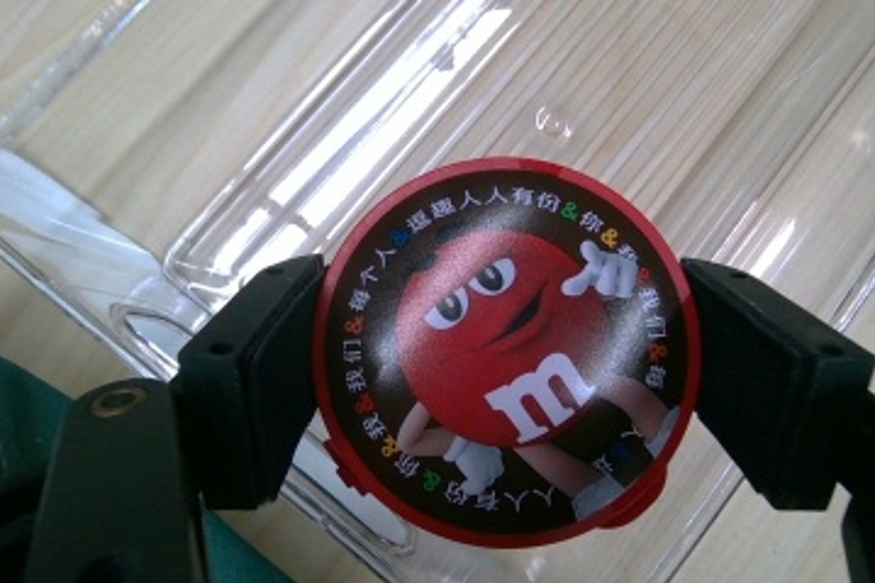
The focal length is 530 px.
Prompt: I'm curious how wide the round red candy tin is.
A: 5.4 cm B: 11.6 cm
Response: A

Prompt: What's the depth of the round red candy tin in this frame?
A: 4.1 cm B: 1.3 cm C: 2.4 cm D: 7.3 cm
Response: D

